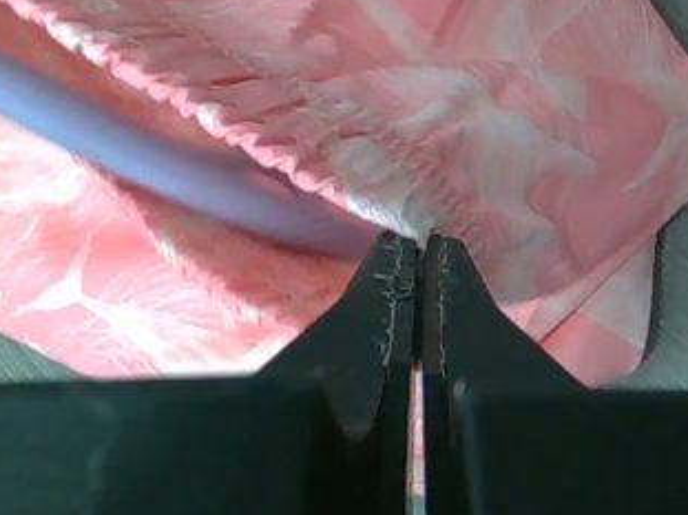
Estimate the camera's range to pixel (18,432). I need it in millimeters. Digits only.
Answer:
35
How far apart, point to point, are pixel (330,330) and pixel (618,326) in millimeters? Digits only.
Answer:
202
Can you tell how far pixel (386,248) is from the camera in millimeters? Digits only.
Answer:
133
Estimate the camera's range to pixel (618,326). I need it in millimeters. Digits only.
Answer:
279
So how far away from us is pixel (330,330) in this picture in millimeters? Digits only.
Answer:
99
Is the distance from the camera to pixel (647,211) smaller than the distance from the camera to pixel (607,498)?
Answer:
no
